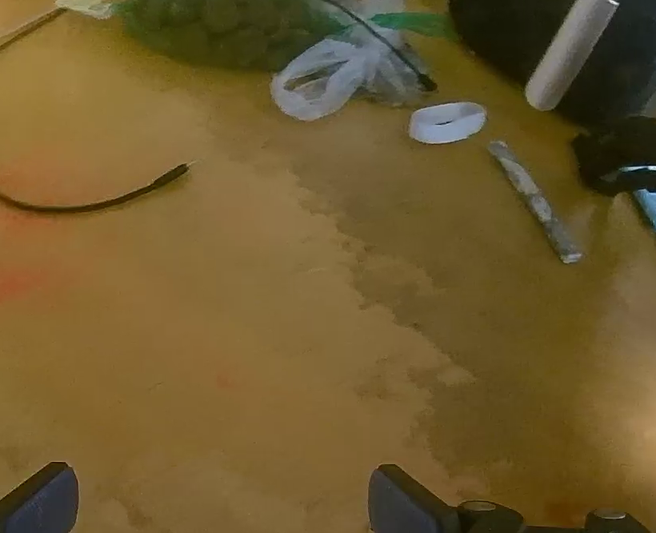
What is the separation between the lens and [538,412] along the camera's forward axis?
345mm

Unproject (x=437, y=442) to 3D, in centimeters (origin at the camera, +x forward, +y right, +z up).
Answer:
(31.2, 6.1, -9.3)

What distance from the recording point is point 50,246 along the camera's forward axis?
30.5 cm

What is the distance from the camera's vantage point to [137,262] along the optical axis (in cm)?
31.7

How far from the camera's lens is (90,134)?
0.363 meters

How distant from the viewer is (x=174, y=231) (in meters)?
0.337

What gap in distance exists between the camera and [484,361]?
354 millimetres

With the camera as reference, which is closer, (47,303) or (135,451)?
(135,451)

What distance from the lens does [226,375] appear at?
295mm

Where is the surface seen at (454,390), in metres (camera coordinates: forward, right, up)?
(0.334, 0.074, -0.069)

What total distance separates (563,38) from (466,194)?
17.9 centimetres

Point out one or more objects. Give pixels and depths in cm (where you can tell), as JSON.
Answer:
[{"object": "silver strip", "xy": [536, 202], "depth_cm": 45.0}, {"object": "white band", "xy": [447, 122]}, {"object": "black cable", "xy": [49, 209]}]

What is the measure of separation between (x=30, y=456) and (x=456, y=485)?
218 mm

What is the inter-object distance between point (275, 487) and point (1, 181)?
0.241m

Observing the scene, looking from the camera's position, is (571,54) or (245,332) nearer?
(245,332)

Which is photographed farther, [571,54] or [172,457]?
[571,54]

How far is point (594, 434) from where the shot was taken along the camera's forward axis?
35.2 centimetres
